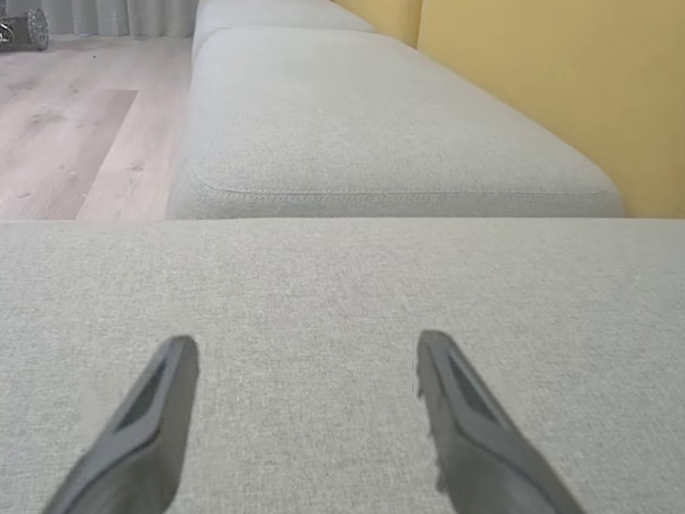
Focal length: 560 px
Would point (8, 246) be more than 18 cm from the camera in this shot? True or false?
True.
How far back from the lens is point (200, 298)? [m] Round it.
0.34 m.
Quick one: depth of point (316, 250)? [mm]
413 mm.
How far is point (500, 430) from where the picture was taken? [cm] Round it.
8 cm.
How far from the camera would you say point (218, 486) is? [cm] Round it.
22 cm.
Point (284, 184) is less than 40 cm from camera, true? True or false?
False.
